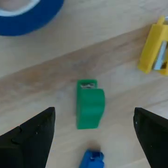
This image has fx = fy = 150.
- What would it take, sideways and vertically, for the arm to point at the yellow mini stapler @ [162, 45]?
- Right 5.0 cm, then up 4.5 cm.
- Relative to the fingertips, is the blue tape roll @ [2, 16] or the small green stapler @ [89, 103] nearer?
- The small green stapler.
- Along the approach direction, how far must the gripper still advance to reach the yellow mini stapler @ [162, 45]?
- Around 1.6 cm.
